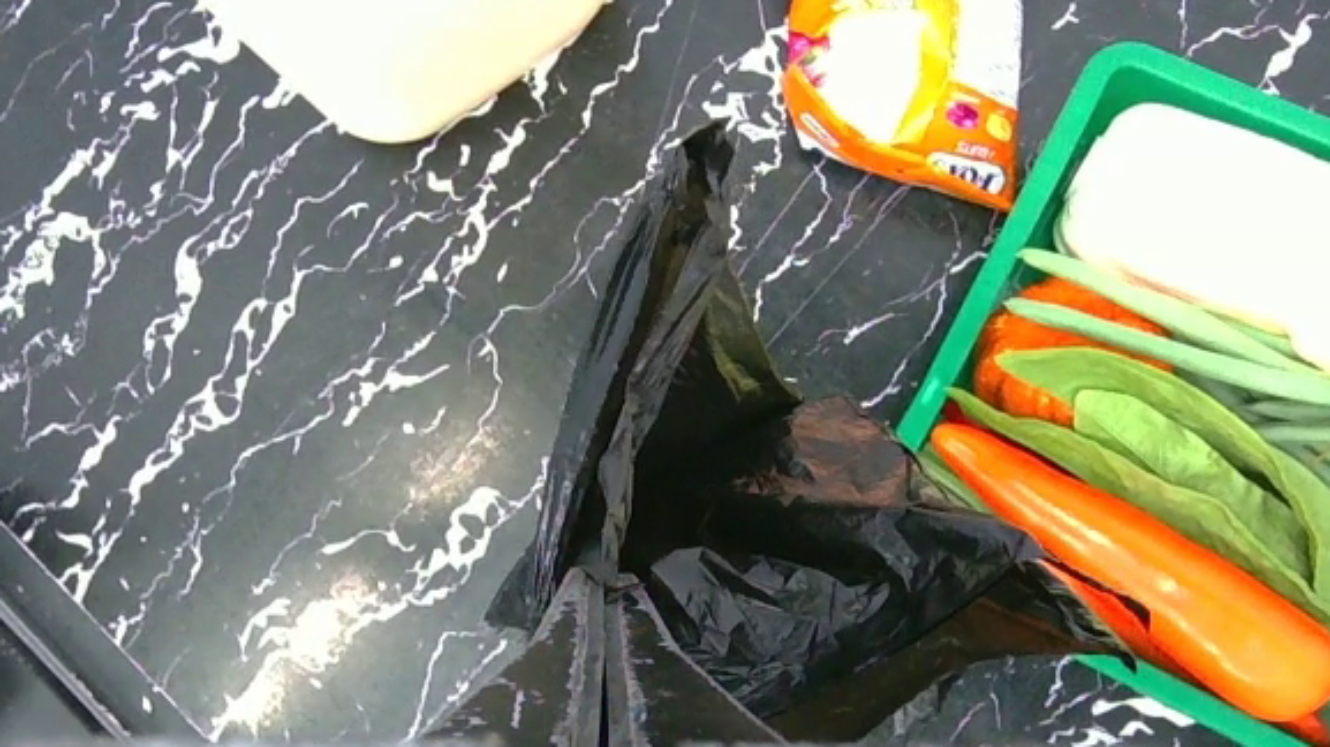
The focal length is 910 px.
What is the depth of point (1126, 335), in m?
0.352
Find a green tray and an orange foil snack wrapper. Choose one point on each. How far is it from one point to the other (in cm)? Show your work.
Green tray: pixel (1128, 77), depth: about 38.4 cm
Orange foil snack wrapper: pixel (909, 10), depth: about 40.7 cm
Offset across the image: about 9.6 cm
Depth offset = 40.7 - 38.4 = 2.3 cm
Distance = sqrt(offset across the image^2 + depth offset^2) = sqrt(9.6^2 + 2.3^2) = 9.9 cm
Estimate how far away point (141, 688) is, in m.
0.488
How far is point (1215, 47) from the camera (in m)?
0.436
